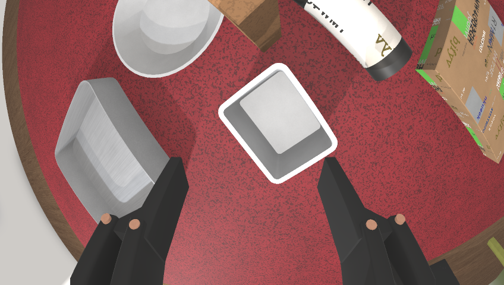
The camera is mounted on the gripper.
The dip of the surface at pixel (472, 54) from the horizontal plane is 0 degrees.
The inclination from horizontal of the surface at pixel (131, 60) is 47 degrees.
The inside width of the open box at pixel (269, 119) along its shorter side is 50 mm.
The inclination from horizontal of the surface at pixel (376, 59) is 46 degrees.
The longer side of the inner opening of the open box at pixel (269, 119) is 64 mm.
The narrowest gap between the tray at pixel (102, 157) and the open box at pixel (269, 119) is 105 mm.
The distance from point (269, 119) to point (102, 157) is 257 mm.
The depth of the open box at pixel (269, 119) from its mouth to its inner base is 51 mm.
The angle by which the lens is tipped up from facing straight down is 21 degrees.
